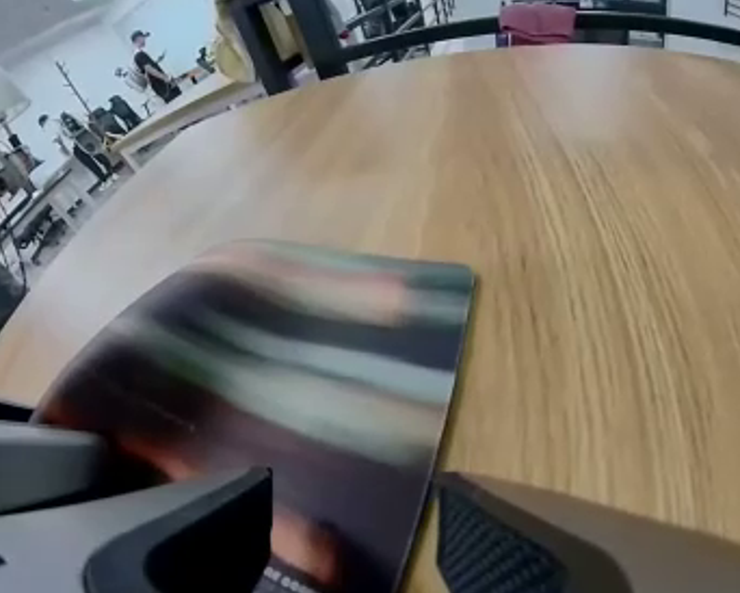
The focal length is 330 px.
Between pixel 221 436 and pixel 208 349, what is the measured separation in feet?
0.167

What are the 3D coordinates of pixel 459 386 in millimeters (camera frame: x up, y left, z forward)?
(-36, -36, 125)

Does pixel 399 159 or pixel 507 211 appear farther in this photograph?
pixel 399 159

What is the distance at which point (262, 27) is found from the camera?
1.916ft

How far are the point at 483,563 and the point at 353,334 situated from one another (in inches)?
4.20

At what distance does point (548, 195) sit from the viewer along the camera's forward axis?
183 mm

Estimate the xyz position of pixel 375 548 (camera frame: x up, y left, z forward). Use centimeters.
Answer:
(-8.5, -0.3, 9.2)

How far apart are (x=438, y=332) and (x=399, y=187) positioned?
13.0 cm

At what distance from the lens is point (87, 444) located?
0.092 meters

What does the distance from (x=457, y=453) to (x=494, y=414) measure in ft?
0.067

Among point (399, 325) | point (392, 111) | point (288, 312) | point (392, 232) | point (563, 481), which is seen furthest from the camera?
point (392, 111)

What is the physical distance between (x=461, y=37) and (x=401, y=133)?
1.457ft

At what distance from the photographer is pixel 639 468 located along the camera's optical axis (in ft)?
0.281

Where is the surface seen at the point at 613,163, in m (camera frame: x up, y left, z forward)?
(0.093, -0.167, 0.188)

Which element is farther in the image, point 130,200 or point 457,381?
point 130,200

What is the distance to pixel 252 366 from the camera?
0.151 meters

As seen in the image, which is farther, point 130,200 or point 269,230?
point 130,200

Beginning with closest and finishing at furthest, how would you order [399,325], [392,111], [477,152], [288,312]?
[399,325]
[288,312]
[477,152]
[392,111]

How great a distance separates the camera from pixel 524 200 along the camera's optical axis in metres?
0.186

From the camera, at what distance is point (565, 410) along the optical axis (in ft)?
0.352

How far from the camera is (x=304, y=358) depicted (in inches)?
5.87

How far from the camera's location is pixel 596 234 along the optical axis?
155 mm

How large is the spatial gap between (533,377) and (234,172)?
14.31 inches
